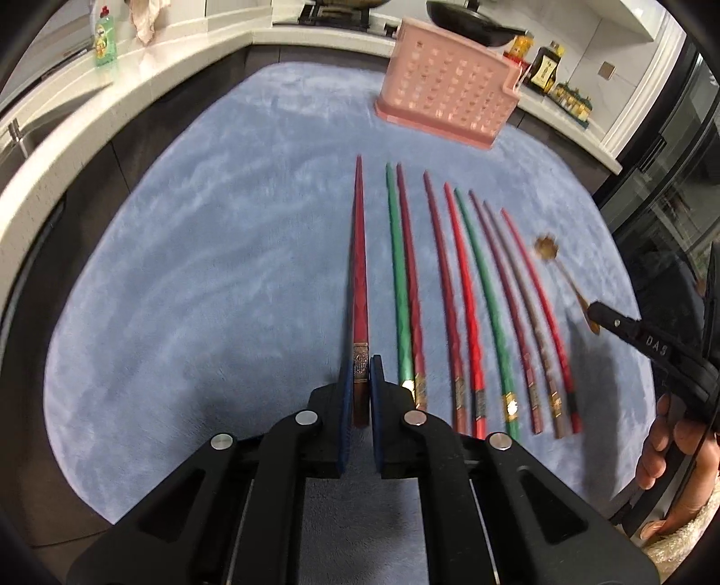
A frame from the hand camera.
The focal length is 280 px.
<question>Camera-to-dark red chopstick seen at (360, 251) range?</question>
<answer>0.192 meters.</answer>
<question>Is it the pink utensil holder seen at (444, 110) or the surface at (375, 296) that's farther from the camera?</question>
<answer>The pink utensil holder seen at (444, 110).</answer>
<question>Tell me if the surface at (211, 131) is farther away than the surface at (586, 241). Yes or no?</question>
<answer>No.</answer>
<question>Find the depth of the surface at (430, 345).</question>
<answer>0.171 meters.</answer>
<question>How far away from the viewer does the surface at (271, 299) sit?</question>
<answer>0.162 meters.</answer>
